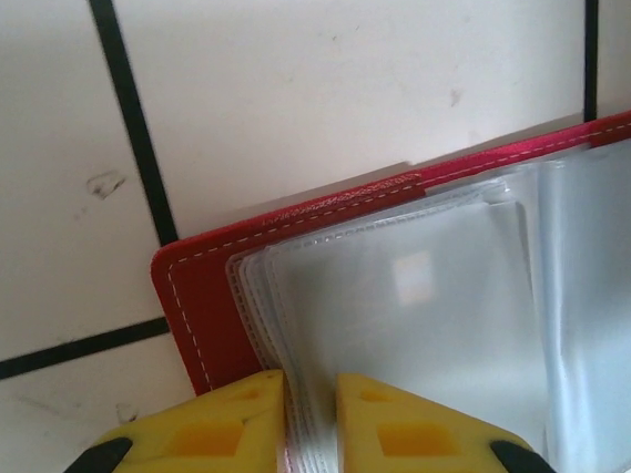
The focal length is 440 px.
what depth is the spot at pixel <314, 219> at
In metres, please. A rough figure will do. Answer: 0.09m.
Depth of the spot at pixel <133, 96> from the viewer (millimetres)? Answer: 76mm.
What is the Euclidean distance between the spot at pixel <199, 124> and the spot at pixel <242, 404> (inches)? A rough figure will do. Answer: 2in.
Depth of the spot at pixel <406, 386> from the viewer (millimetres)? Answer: 102mm.
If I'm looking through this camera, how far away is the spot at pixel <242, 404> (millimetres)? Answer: 74mm.
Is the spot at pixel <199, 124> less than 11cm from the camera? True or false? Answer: True.
